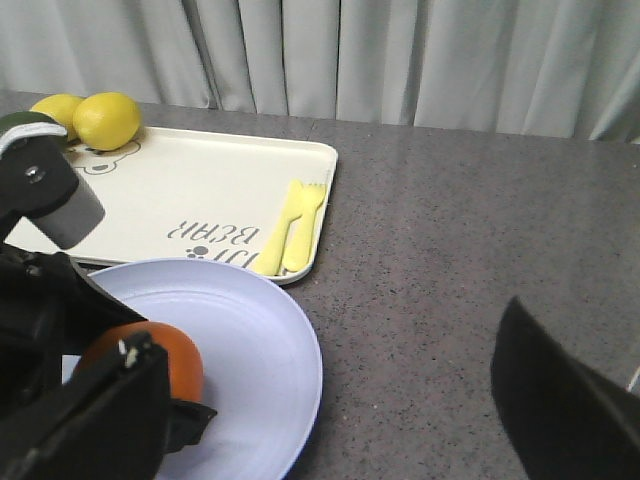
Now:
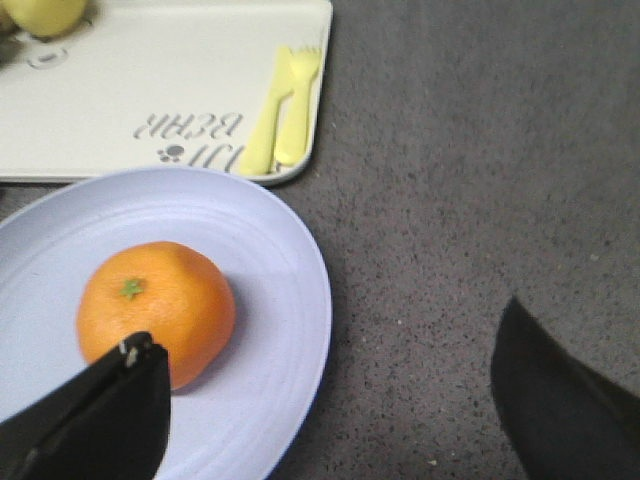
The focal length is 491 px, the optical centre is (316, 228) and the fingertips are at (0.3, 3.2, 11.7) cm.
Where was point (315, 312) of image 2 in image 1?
[307, 388]
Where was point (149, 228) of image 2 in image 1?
[174, 308]
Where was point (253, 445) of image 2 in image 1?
out of view
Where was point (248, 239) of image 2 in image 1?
[256, 325]
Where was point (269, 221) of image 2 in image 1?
[275, 311]
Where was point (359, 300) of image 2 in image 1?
[343, 386]
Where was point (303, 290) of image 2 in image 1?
[299, 369]
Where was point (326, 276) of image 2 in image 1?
[320, 356]
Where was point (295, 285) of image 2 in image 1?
[292, 365]
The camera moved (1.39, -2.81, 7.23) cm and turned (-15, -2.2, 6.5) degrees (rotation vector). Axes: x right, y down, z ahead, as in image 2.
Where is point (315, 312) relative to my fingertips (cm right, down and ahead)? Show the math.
In image 1: (307, 388)
Lens distortion: small
With the camera's turn undone = (307, 388) rotated by (15, 2.2, -6.5) degrees = (336, 253)
Disparity in y = 253 - 312 = -59 px
Pixels from centre = 253 - 228 = 25 px
Depth = (focal length * move down - pixels from centre * move ahead) / disparity = (491 * (-2.81) - 25 * 7.23) / (-59) = (-1379.71 - 180.75) / (-59) = -1560.46 / (-59) = 26.4 cm
Right of the camera = (x - centre x) * depth / focal length = (315 - 316) * 26.4 / 491 = -0.1 cm
Down from the camera = (y - centre y) * depth / focal length = (312 - 228) * 26.4 / 491 = 4.5 cm
From the fingertips = (right, down, depth) - fingertips = (-0.1, 4.5, 26.4) - (0.3, 3.2, 11.7) = (-0.4, 1.3, 14.7) cm
Between the fingers? no
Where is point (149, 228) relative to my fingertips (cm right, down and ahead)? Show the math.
In image 1: (174, 308)
Lens distortion: small
With the camera's turn undone = (174, 308) rotated by (15, 2.2, -6.5) degrees = (198, 193)
Disparity in x = 198 - 149 = 49 px
Pixels from centre = 198 - 316 = -118 px
Depth = (focal length * move right - pixels from centre * move ahead) / disparity = (491 * 1.39 - (-118) * 7.23) / 49 = (682.49 - (-853.14)) / 49 = 1535.63 / 49 = 31.3 cm
Right of the camera = (x - centre x) * depth / focal length = (149 - 316) * 31.3 / 491 = -10.6 cm
Down from the camera = (y - centre y) * depth / focal length = (228 - 228) * 31.3 / 491 = 0.0 cm
From the fingertips = (right, down, depth) - fingertips = (-10.6, 0.0, 31.3) - (0.3, 3.2, 11.7) = (-10.9, -3.2, 19.6) cm
Between the fingers? no
